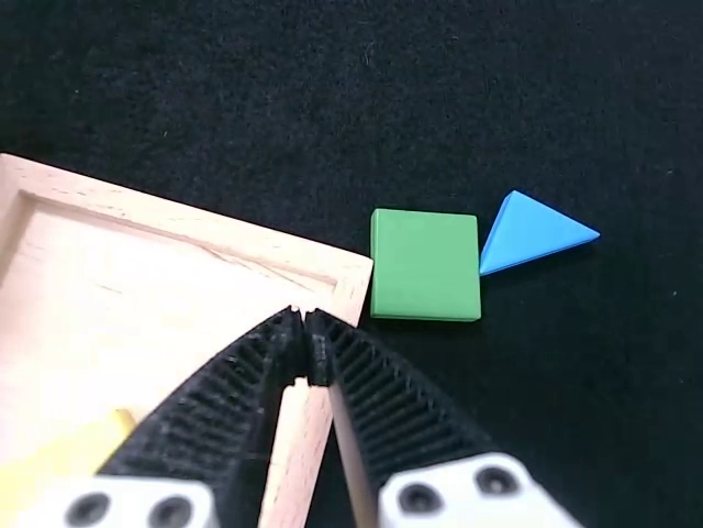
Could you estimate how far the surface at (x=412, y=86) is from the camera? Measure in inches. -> About 7.5 in
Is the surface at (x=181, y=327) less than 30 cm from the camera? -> Yes
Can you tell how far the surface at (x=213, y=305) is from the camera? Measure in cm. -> About 15.9 cm
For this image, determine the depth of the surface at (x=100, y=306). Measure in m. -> About 0.156 m
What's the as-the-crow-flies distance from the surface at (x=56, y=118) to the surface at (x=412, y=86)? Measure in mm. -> About 127 mm
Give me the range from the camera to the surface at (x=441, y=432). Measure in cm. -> About 9.0 cm
